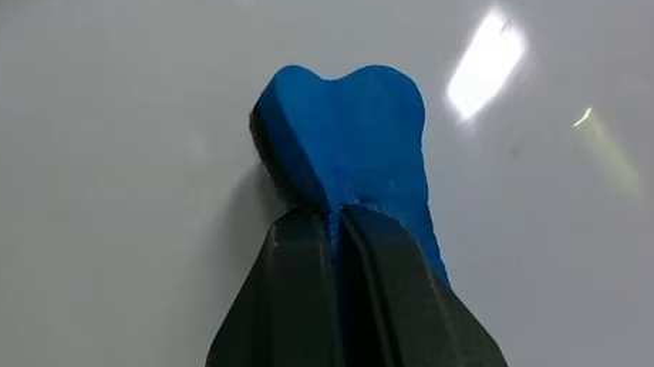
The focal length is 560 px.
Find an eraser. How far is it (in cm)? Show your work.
Location: (349, 142)
Endpoints: (283, 187), (424, 167)
Apparent size = √((424 - 283)² + (187 - 167)²) = 142 px
True size ≈ 2.9 cm
Depth = focal length · true size / apparent size = 560 · 2.9 / 142 = 11.4 cm
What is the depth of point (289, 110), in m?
0.107
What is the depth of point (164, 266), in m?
0.118
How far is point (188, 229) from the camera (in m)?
0.120
